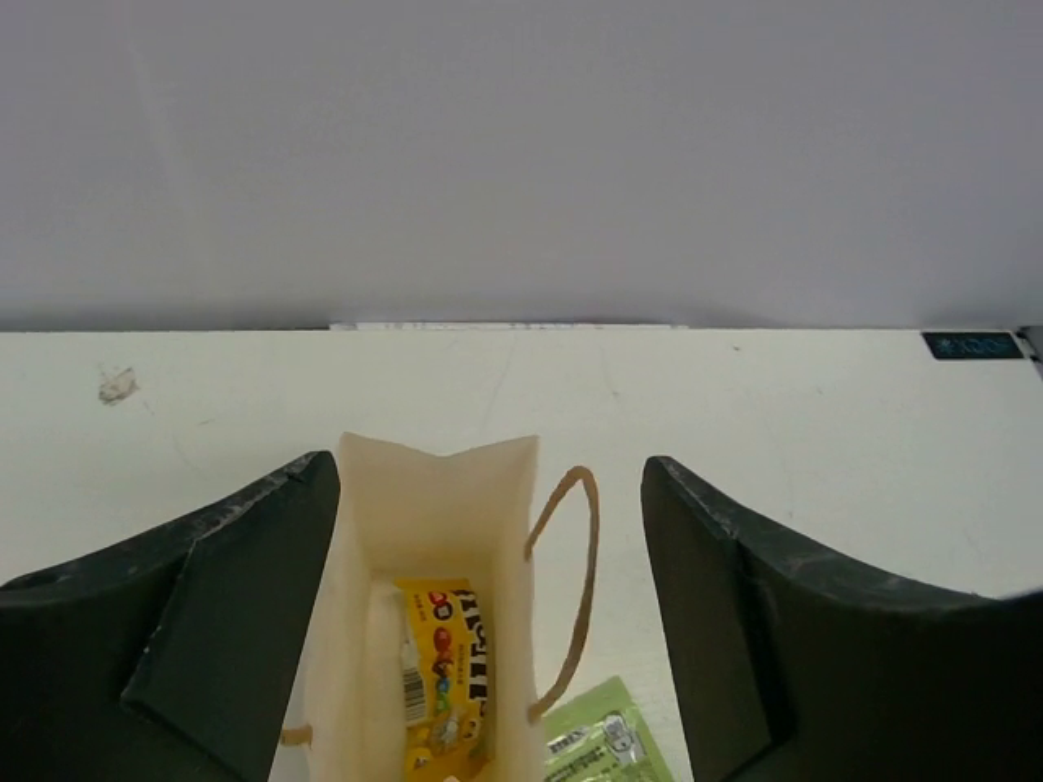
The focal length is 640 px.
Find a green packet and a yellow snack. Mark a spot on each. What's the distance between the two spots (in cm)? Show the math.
Green packet: at (598, 740), depth ≈ 39.3 cm
Yellow snack: at (444, 647), depth ≈ 39.0 cm
Difference across the image ≈ 11.2 cm
Depth difference = 39.3 - 39.0 = 0.3 cm
Straight-line distance = √(difference across the image² + depth difference²) = √(11.2² + 0.3²) = 11.2 cm
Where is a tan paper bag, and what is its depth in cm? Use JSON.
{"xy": [352, 672], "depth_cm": 38.9}
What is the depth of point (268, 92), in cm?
35.1
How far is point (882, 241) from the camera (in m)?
0.52
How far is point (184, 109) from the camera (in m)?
0.35
